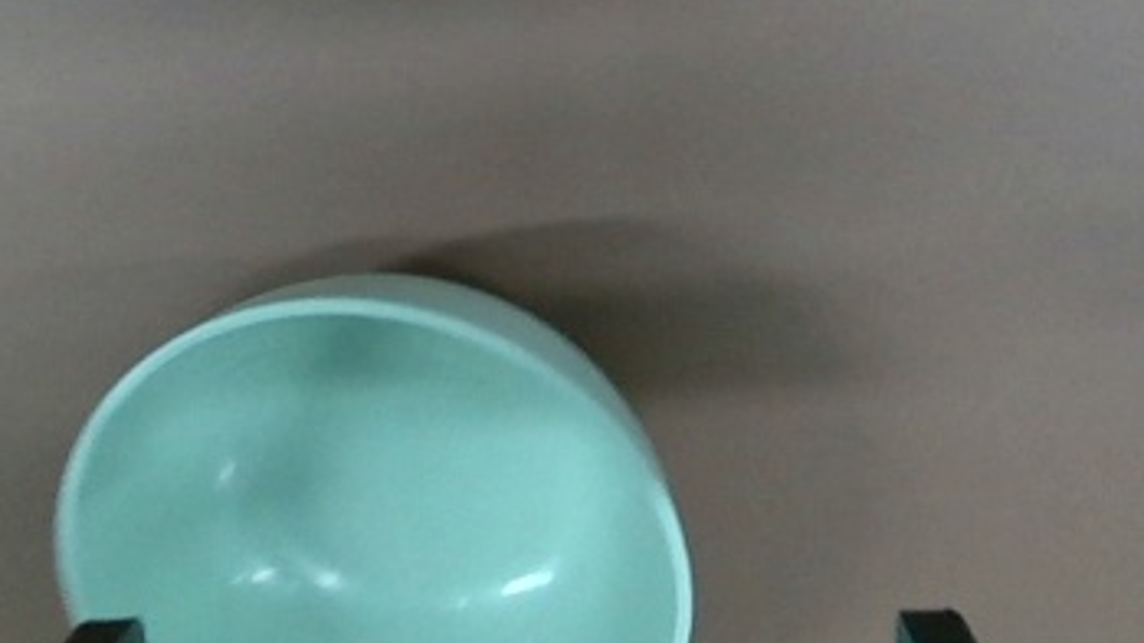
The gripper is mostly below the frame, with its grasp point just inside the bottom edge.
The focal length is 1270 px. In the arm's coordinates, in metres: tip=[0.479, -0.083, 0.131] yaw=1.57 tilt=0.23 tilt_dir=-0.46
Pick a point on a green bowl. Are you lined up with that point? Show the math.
Green bowl: at (375, 506)
Spot straight below the gripper: (620, 240)
Offset right in the image ≈ -0.061 m
Offset up in the image ≈ -0.069 m
Image right, in the arm's axes = (cos(yaw), sin(yaw)) = (cos(1.57), sin(1.57)) = (0.001, 1.000)
Image up, in the arm's axes = (-sin(yaw), cos(yaw)) = (-1.000, 0.001)
Move = offset right × image right + offset up × image up = -0.061 × (0.001, 1.000) + (-0.069) × (-1.000, 0.001) = (0.069, -0.061) m
Target = tip + move = (0.479, -0.083) + (0.069, -0.061) = (0.548, -0.144) m
Distance to move = √(0.069² + (-0.061)²) = 0.092 m
Lined up (within 0.02 m)? 0.092 ≥ 0.02, so no
